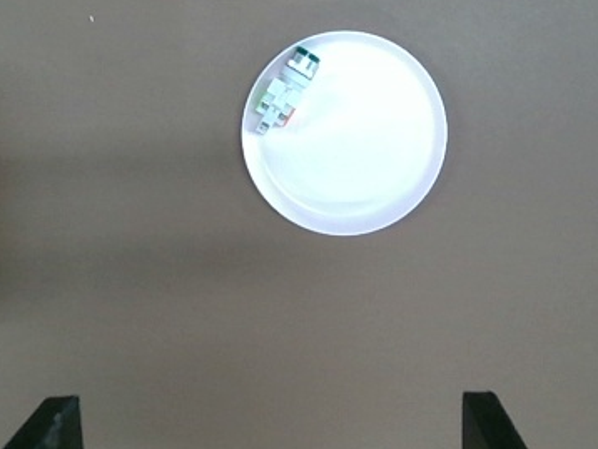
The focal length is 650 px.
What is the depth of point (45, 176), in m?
0.609
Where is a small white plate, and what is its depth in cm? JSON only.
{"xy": [356, 159], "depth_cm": 59.8}
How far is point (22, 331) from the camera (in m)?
0.630
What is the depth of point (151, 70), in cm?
59.4
